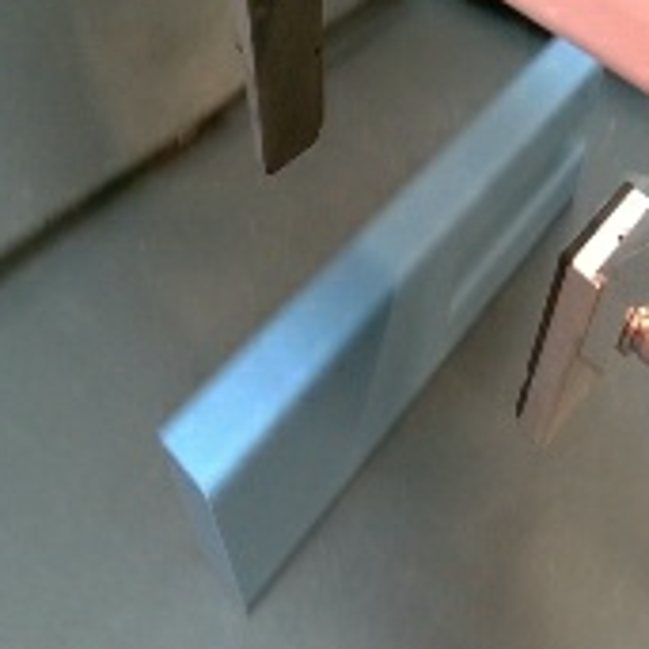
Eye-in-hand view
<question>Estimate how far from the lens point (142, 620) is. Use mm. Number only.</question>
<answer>135</answer>
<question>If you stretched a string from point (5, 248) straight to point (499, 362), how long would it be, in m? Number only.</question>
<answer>0.154</answer>
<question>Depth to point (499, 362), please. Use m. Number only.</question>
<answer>0.167</answer>
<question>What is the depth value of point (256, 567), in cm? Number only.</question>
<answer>12.9</answer>
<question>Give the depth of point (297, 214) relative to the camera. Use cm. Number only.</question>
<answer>20.6</answer>
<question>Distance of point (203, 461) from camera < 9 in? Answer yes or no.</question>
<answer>Yes.</answer>
